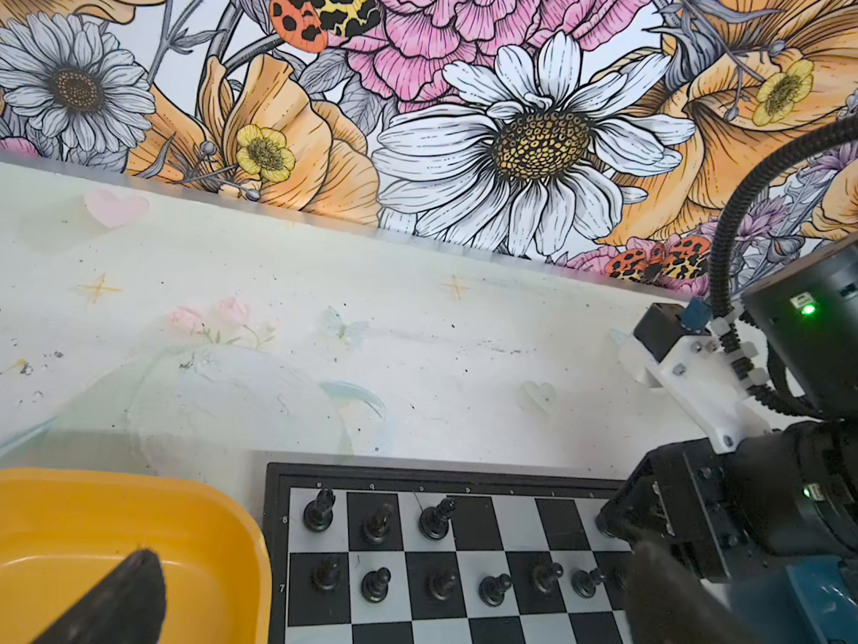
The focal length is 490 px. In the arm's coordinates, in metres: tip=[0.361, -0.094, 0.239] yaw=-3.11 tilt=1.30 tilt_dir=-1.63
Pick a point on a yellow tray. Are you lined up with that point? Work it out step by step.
Yellow tray: at (19, 596)
Going straight down, the gripper lands: below the picture
Gap right in the picture: about -0.125 m
Gap up in the picture: about 0.054 m
Picture right, in the arm's axes = (cos(yaw), sin(yaw)) = (cos(-3.11), sin(-3.11)) = (-1.000, -0.032)
Picture up, in the arm's axes = (-sin(yaw), cos(yaw)) = (0.032, -1.000)
Move = gap right * picture right + gap up * picture up = -0.125 * (-1.000, -0.032) + 0.054 * (0.032, -1.000) = (0.127, -0.050) m
New position = tip + move = (0.361, -0.094) + (0.127, -0.050) = (0.488, -0.144) m
Length of the move = sqrt(0.127^2 + (-0.050)^2) = 0.136 m
Lined up (within 0.02 m)? 0.136 >= 0.02, so no
